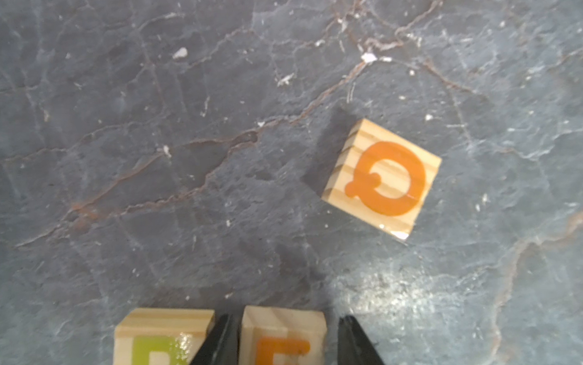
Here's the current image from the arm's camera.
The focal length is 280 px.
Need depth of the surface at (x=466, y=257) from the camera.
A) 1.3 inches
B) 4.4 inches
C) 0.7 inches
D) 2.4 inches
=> B) 4.4 inches
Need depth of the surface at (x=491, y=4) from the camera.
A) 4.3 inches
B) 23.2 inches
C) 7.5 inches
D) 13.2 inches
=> A) 4.3 inches
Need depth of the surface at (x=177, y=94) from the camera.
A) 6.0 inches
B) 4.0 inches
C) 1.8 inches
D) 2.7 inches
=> B) 4.0 inches
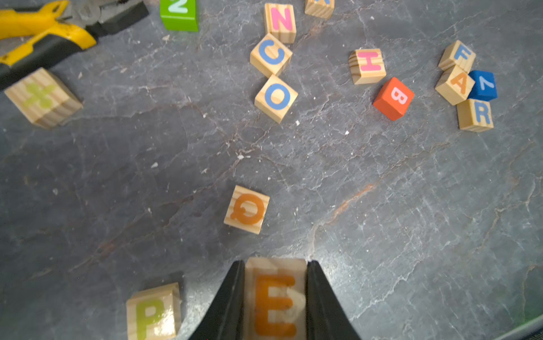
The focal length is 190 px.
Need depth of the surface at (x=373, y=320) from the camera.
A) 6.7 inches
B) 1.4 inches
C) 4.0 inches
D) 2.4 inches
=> A) 6.7 inches
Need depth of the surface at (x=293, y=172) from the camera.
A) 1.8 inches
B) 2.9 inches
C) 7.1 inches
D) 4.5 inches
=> C) 7.1 inches
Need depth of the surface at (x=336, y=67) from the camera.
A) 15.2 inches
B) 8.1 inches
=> B) 8.1 inches
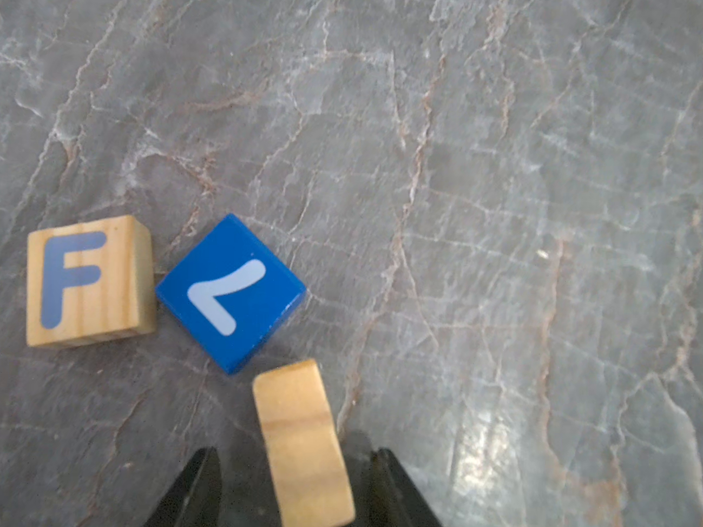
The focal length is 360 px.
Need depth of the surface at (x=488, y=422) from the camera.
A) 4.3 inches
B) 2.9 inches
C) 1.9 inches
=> A) 4.3 inches
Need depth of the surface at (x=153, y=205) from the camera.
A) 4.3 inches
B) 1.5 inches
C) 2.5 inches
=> A) 4.3 inches
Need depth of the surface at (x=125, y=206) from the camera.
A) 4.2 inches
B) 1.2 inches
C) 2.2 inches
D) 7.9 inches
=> A) 4.2 inches
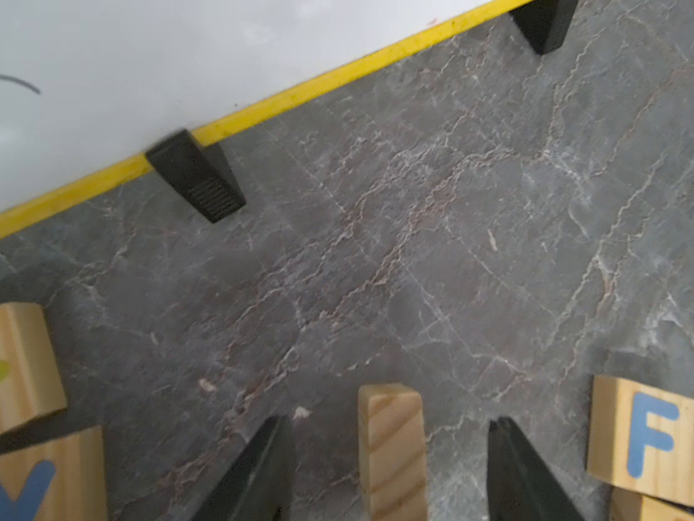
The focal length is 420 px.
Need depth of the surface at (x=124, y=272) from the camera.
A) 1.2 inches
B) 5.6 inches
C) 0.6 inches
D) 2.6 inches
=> B) 5.6 inches
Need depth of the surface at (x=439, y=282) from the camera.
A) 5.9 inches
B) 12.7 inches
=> A) 5.9 inches
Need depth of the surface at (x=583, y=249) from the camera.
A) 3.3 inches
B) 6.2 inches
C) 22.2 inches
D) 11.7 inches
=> B) 6.2 inches
